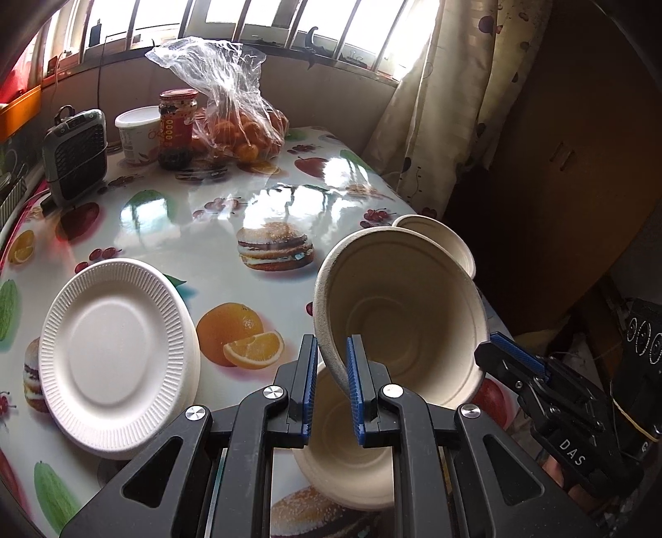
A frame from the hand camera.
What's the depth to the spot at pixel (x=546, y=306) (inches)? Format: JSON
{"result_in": 27.6}
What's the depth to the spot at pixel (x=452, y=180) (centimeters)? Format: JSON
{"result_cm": 57.0}
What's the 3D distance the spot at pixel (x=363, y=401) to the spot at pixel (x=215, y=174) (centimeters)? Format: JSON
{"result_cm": 41.2}
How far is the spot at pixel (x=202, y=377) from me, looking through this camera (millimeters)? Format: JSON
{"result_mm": 184}
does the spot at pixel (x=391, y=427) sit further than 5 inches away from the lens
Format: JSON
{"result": false}
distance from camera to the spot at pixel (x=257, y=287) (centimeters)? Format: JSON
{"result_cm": 25.9}
